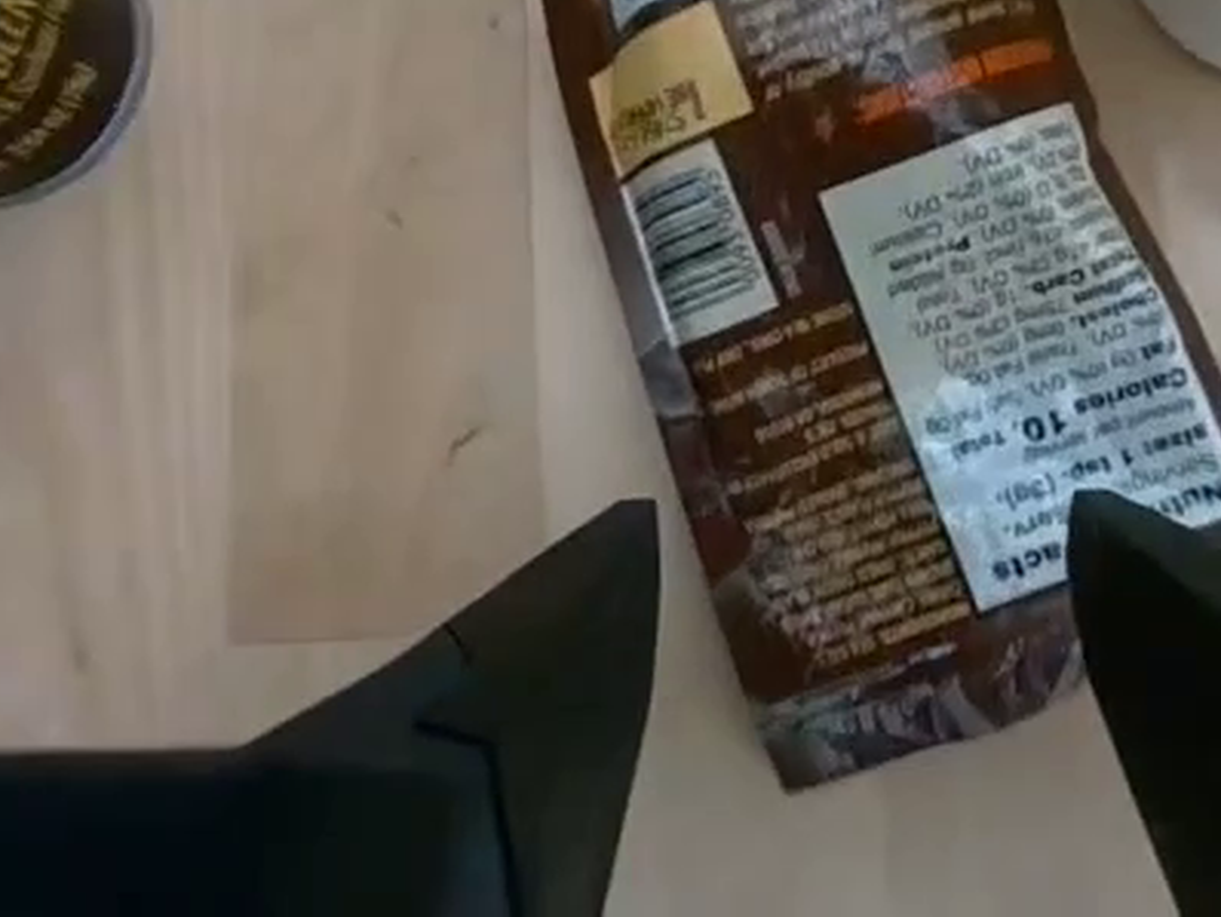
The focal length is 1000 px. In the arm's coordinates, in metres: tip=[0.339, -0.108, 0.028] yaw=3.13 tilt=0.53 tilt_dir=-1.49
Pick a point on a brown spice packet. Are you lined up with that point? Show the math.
Brown spice packet: at (921, 345)
Spot straight below the gripper: (847, 541)
Gap right in the image ≈ 0.010 m
Gap up in the image ≈ 0.025 m
Image right, in the arm's axes = (cos(yaw), sin(yaw)) = (cos(3.13), sin(3.13)) = (-1.000, 0.012)
Image up, in the arm's axes = (-sin(yaw), cos(yaw)) = (-0.012, -1.000)
Move = gap right × image right + gap up × image up = 0.010 × (-1.000, 0.012) + 0.025 × (-0.012, -1.000) = (-0.010, -0.025) m
Target = tip + move = (0.339, -0.108) + (-0.010, -0.025) = (0.329, -0.133) m
Distance to move = √((-0.010)² + (-0.025)²) = 0.027 m
Lined up (within 0.02 m)? 0.027 ≥ 0.02, so no
